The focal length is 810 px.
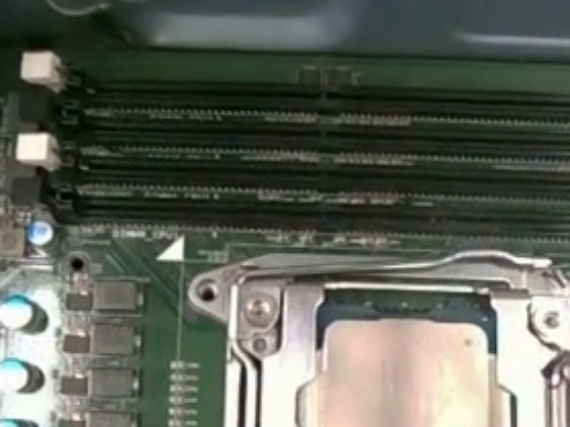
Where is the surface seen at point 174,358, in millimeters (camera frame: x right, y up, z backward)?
(-26, -35, -191)

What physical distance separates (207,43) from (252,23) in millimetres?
13

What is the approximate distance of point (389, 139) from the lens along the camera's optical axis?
206 mm

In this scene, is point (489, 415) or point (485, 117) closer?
point (489, 415)

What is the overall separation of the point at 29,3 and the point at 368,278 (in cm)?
10.4

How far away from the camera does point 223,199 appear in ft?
0.659

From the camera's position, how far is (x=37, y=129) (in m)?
0.193

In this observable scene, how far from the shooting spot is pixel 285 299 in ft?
0.628

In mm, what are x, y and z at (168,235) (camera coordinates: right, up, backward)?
(-29, -6, -199)

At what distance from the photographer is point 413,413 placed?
0.184 metres

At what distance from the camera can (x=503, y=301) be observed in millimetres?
194

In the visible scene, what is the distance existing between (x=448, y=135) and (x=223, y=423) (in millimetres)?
90

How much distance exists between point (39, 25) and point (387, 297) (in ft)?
0.356

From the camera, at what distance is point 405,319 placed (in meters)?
0.190

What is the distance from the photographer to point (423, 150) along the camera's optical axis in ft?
0.676

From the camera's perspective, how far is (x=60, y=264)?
0.196 m

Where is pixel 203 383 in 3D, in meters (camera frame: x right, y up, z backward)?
(-0.020, -0.041, -0.190)

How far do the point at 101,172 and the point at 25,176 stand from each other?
22 millimetres

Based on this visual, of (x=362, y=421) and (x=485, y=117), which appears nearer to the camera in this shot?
(x=362, y=421)
